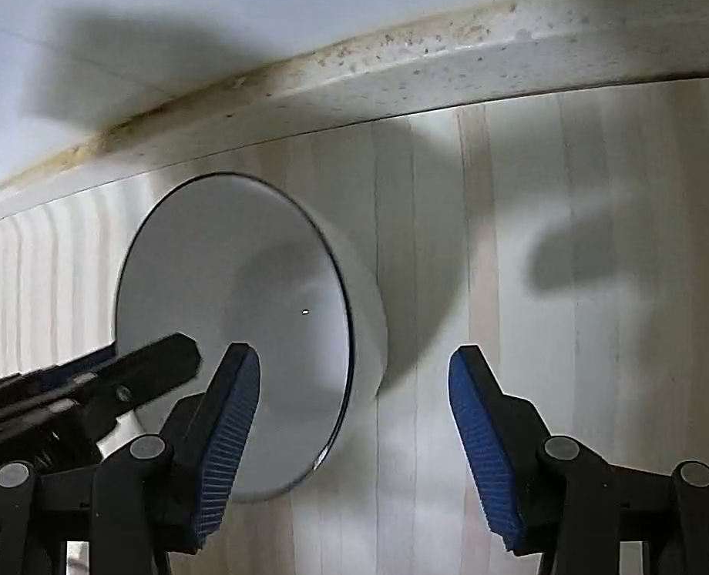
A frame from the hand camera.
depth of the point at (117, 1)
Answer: Close to 14.2 cm.
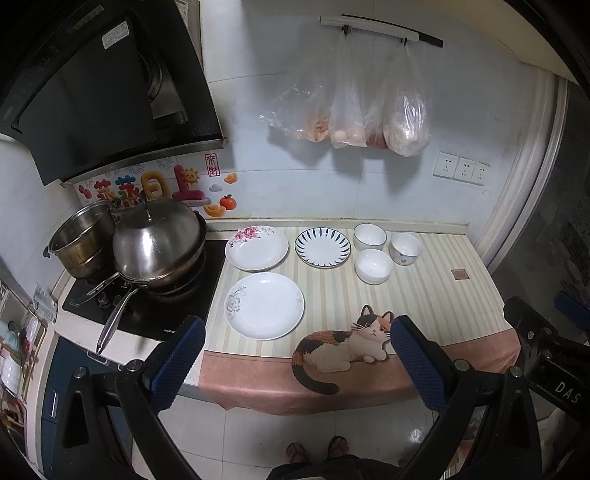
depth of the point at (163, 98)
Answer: Close to 39.0 cm.
